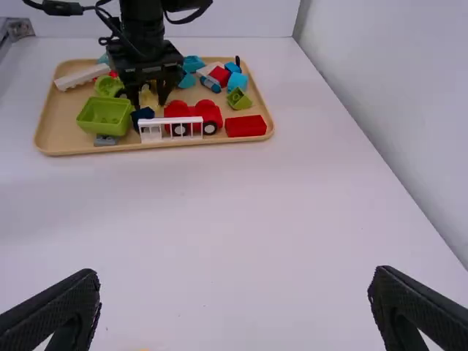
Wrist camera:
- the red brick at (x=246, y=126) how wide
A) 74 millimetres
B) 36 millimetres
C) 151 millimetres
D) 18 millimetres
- B)
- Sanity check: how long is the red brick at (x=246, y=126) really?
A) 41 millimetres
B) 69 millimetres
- B)
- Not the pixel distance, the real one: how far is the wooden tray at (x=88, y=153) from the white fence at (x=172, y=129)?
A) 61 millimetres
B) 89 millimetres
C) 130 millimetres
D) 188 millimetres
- C)
